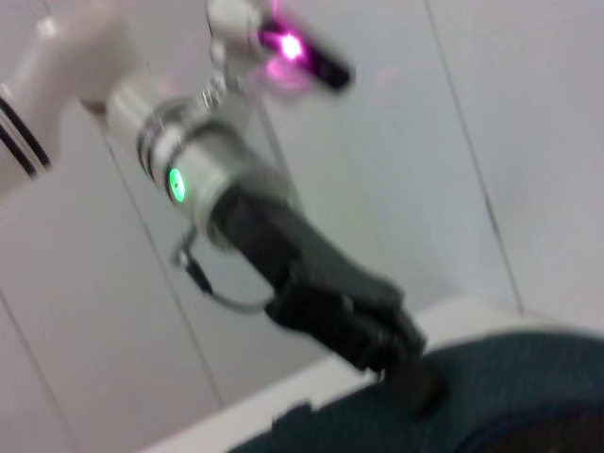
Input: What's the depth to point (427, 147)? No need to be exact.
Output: 73 cm
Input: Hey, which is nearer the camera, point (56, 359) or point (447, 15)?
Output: point (447, 15)
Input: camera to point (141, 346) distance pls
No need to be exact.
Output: 137 cm
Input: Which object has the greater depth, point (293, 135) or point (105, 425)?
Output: point (105, 425)
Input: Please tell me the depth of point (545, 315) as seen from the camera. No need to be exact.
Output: 65 cm
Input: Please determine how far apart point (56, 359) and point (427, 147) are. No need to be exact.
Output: 104 cm
